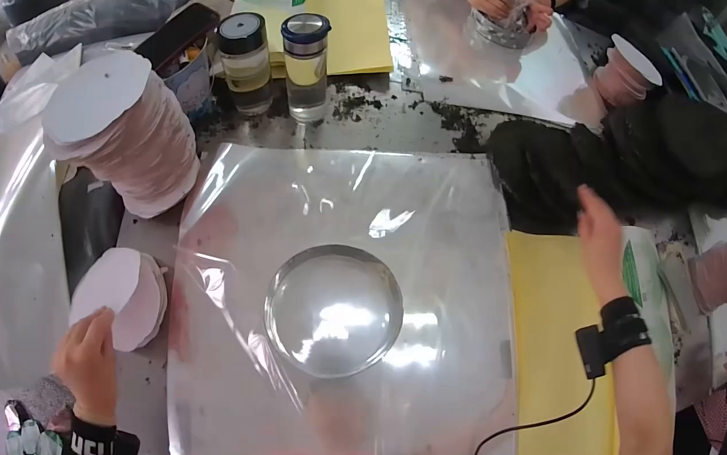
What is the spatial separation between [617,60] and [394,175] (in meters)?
0.671

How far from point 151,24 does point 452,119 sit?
0.798 m

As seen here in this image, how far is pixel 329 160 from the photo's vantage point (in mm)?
570

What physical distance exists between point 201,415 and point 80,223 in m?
0.389

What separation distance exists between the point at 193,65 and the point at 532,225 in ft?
2.055

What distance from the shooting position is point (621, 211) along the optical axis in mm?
586

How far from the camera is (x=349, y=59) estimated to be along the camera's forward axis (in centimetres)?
65.0

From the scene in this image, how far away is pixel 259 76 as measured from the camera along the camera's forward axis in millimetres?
508

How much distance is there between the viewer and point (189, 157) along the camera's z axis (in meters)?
0.497

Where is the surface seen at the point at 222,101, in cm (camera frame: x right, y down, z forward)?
(-26.7, -24.2, 60.0)

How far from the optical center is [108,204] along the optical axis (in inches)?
19.60

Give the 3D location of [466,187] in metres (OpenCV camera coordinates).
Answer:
(0.173, -0.068, 0.568)

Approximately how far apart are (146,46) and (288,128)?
0.374 meters

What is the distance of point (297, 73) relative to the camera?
1.607 ft

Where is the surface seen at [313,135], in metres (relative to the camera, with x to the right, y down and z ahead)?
(-0.087, -0.161, 0.594)

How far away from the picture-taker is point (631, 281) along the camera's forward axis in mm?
480

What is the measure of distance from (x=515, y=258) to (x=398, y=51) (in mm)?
490

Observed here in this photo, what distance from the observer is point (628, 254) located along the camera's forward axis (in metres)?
0.496
